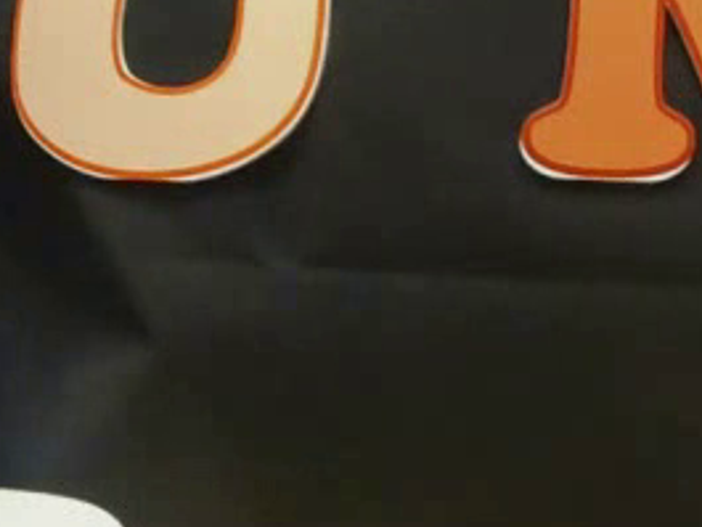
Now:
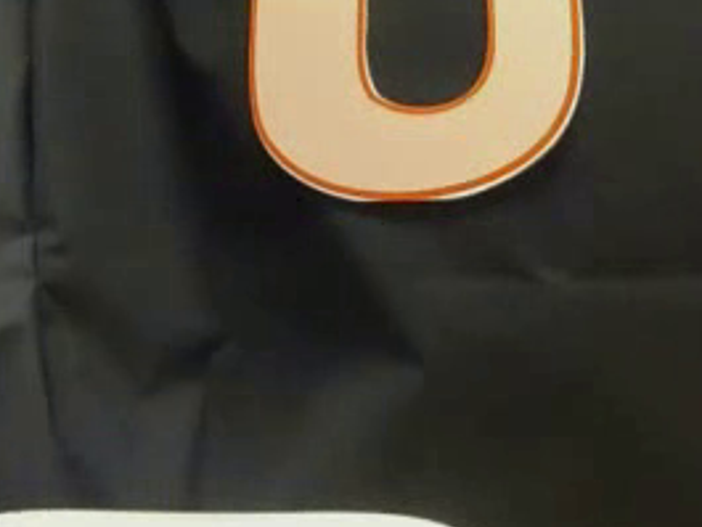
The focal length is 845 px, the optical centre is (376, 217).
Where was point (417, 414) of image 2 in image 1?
[152, 394]
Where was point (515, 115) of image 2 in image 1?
[254, 100]
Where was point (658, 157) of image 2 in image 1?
[392, 150]
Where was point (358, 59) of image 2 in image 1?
[112, 36]
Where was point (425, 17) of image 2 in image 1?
out of view
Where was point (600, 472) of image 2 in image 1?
[328, 463]
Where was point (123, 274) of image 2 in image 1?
out of view
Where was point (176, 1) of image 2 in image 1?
out of view
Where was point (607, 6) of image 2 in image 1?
out of view
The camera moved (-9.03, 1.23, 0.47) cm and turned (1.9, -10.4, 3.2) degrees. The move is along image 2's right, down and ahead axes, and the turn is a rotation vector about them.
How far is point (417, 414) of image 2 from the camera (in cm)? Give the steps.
Match in image 1: (152, 394)
Lens distortion: too large to triangulate
Depth by eye ≈ 72.1 cm
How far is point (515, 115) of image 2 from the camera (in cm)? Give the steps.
Match in image 1: (254, 100)
Lens distortion: too large to triangulate
Depth by eye ≈ 65.9 cm
